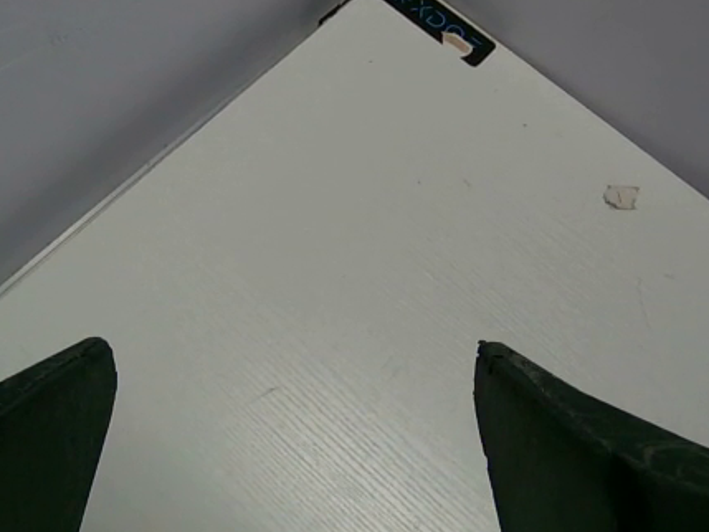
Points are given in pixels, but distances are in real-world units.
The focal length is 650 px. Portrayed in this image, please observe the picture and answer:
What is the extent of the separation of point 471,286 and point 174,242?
208mm

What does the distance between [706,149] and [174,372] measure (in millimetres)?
434

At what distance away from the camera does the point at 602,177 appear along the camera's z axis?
0.516 m

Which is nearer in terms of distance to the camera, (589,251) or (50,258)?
(50,258)

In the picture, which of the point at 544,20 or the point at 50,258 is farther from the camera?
the point at 544,20

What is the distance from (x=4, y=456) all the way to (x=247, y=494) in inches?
12.16

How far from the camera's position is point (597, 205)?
506 mm

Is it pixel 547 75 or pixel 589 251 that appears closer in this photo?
pixel 589 251

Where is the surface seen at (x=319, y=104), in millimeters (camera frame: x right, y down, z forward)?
(-27, -123, 497)

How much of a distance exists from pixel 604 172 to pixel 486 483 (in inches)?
10.27

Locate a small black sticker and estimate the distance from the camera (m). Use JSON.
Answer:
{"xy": [427, 15], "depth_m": 0.550}

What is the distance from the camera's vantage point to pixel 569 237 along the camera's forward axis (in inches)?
19.32

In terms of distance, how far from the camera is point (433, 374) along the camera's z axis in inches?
17.00

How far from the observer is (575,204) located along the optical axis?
50.3cm

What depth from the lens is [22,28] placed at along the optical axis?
1.064 feet

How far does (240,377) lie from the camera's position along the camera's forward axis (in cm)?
40.9

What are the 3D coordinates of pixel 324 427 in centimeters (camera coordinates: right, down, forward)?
(-1.9, 10.1, 40.6)

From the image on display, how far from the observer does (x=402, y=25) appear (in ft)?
1.774
